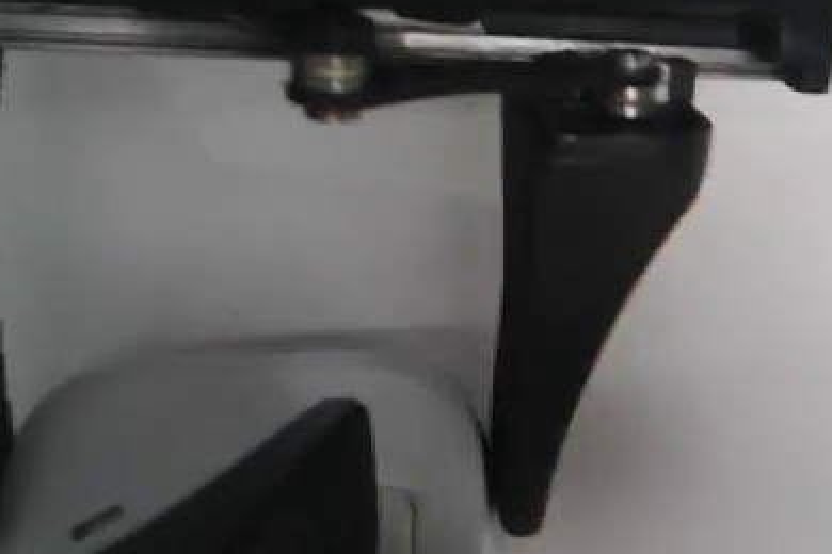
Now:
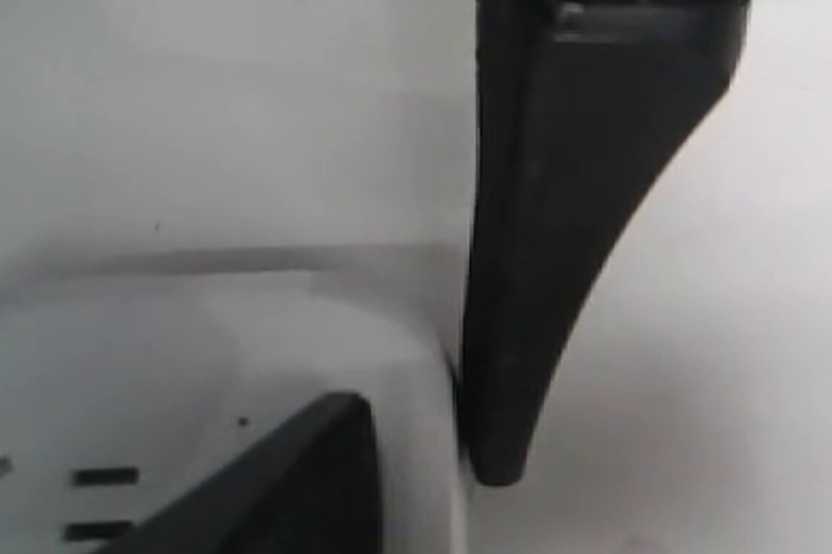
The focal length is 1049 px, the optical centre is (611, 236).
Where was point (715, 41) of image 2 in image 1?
[684, 158]
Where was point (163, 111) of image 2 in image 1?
[243, 219]
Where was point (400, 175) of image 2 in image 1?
[440, 268]
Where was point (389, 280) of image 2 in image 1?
[431, 357]
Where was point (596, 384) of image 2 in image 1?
[608, 445]
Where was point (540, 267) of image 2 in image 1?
[552, 340]
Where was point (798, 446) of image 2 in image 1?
[786, 498]
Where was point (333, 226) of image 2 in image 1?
[384, 313]
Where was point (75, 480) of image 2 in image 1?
hidden
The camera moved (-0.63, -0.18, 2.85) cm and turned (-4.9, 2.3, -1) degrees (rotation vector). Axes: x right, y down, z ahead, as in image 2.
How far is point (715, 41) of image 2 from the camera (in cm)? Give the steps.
Same point in image 1: (684, 158)
Lens distortion: small
Without the rotation = (684, 158) rotated by (4.9, -2.3, 1) degrees = (644, 68)
Disparity in x = 644 − 715 = -71 px
Pixels from centre = 644 − 611 = 33 px
Depth = (focal length × move right − pixels from centre × move ahead) ÷ disparity = (1049 × (-0.63) − 33 × 2.85) ÷ (-71) = (-660.87 − 94.05) ÷ (-71) = -754.92 ÷ (-71) = 10.6 cm
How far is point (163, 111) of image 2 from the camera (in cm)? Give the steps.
Same point in image 1: (243, 219)
Lens distortion: small
Without the rotation = (243, 219) rotated by (4.9, -2.3, 1) degrees = (194, 121)
Disparity in x = 194 − 163 = 31 px
Pixels from centre = 194 − 611 = -417 px
Depth = (focal length × move right − pixels from centre × move ahead) ÷ disparity = (1049 × (-0.63) − (-417) × 2.85) ÷ 31 = (-660.87 − (-1188.45)) ÷ 31 = 527.58 ÷ 31 = 17.0 cm
